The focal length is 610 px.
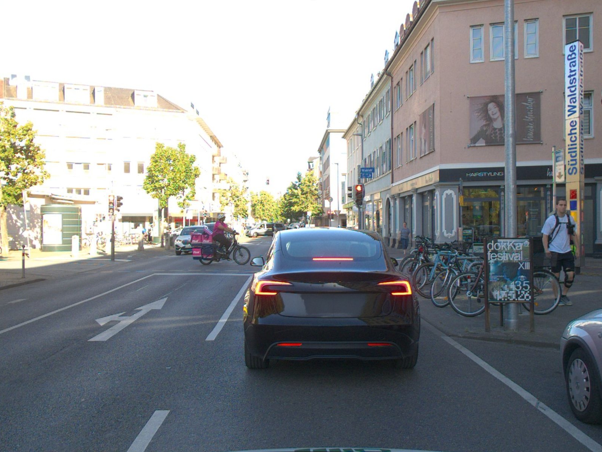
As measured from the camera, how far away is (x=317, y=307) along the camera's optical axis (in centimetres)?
574

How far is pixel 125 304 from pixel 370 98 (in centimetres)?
3802

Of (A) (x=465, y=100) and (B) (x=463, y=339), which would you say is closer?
(B) (x=463, y=339)

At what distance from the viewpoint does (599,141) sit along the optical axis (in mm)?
25129

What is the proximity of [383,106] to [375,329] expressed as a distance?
39183 millimetres

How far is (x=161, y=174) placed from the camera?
43796 mm

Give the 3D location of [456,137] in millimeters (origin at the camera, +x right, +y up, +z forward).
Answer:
(6969, 3763, 27096)

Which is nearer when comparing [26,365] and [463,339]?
[26,365]

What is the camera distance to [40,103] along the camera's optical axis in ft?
255

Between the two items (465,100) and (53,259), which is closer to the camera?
(465,100)

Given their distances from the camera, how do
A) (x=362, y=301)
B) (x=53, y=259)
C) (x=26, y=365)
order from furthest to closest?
1. (x=53, y=259)
2. (x=26, y=365)
3. (x=362, y=301)

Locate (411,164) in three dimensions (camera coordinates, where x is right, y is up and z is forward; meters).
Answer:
(6.16, 3.26, 33.72)

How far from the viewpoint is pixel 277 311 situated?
5.78 m

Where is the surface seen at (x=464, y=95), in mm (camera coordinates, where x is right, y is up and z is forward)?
(7310, 5525, 26964)

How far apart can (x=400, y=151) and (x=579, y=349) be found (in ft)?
110

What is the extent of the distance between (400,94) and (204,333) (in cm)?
3186

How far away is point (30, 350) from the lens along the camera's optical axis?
24.8 feet

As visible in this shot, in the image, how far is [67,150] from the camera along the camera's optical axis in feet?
258

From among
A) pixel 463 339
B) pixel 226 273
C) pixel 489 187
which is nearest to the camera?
pixel 463 339

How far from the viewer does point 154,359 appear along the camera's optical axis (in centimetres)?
698

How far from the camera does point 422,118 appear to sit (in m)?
30.7

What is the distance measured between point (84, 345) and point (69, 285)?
951cm

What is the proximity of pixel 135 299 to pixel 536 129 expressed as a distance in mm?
19716
